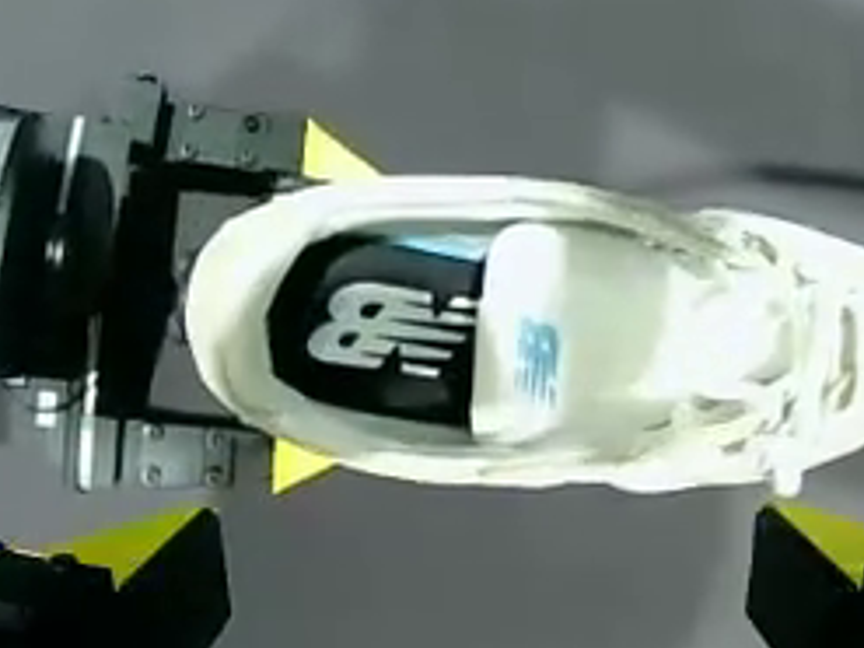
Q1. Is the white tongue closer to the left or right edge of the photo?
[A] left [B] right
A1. [B] right

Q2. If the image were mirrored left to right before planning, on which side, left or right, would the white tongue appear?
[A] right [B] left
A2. [B] left

